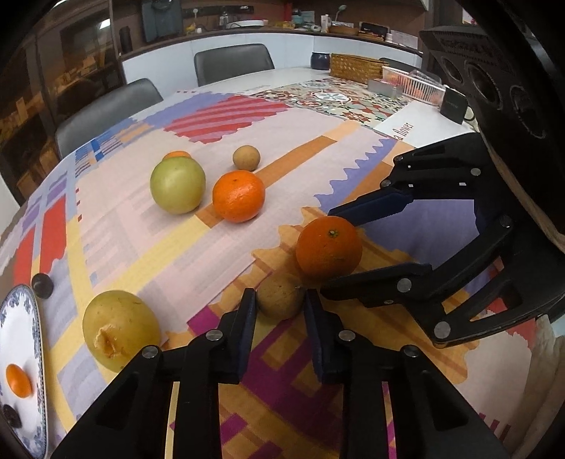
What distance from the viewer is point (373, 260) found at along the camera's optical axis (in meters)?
0.14

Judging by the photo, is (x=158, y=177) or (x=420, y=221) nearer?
(x=158, y=177)

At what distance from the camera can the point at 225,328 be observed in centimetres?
8.3

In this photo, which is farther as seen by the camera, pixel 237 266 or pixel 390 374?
pixel 237 266

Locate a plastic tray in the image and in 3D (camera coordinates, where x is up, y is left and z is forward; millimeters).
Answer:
(416, 83), at (494, -429, 446)

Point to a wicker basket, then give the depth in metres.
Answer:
(356, 67), 0.522 metres

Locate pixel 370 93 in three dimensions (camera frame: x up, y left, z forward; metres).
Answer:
(0.398, -0.244, 0.454)

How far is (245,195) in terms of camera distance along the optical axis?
0.15 meters

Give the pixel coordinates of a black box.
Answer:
[453,104]

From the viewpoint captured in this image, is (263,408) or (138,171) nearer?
(263,408)

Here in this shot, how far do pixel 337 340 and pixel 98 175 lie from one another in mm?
377

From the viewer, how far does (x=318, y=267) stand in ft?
0.38

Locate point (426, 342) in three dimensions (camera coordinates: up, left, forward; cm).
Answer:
(-6.6, -9.4, 10.5)

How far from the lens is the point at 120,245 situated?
0.510 feet

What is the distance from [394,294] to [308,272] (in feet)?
0.17

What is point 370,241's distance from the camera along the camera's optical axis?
0.508 feet

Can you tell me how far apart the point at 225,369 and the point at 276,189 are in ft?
0.52

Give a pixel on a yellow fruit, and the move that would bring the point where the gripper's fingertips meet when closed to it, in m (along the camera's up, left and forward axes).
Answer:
[120,330], offset (-0.008, 0.075, -0.055)

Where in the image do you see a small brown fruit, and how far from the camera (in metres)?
(280, 300), 0.106 metres

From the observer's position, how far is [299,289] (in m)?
0.11

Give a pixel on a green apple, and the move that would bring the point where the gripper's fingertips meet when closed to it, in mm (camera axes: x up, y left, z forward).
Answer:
(177, 185), offset (76, 77, 16)

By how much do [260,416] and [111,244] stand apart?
0.604 feet

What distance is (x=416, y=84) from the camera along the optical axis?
17.76 inches
